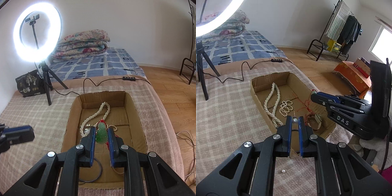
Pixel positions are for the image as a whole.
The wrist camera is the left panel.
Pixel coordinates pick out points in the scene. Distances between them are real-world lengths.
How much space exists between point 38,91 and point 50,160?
20.72 inches

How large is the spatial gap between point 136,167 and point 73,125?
0.725ft

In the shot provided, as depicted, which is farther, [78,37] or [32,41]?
[78,37]

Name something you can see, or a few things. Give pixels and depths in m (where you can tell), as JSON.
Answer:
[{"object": "tripod", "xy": [47, 84], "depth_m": 0.380}, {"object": "black bag", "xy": [28, 86], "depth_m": 0.450}, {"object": "bangle", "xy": [98, 170]}, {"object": "green jade pendant", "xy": [101, 136], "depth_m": 0.112}, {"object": "box", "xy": [129, 105], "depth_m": 0.266}]

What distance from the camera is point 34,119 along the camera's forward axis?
0.33m

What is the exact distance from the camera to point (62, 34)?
121.1 centimetres

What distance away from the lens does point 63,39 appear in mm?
875

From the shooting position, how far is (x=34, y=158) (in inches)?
7.60

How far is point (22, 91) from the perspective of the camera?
466 millimetres

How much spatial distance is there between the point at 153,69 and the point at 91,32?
1153 millimetres

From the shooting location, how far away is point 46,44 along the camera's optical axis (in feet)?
0.87

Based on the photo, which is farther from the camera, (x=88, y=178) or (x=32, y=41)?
(x=32, y=41)

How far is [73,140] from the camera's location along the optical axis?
22.2 centimetres

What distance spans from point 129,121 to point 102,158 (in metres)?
0.13

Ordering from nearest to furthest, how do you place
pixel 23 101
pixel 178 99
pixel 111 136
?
1. pixel 111 136
2. pixel 23 101
3. pixel 178 99

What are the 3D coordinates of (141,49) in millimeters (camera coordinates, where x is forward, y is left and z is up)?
(1287, -718, 835)

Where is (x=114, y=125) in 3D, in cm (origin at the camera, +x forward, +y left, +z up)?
(26.3, -5.0, -8.0)

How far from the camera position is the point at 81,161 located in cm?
5.9
